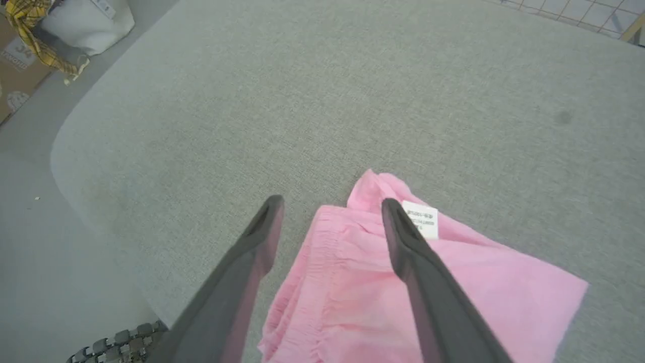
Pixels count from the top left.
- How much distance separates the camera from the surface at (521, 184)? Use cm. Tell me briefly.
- It's 18.9 centimetres away.
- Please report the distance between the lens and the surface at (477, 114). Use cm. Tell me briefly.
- Roughly 21.8 centimetres.
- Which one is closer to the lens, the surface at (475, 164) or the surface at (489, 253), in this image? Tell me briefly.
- The closer one is the surface at (489, 253).
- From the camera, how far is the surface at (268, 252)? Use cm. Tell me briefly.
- Close to 8.4 centimetres.
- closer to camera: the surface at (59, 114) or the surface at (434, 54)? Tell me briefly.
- I'd say the surface at (434, 54).
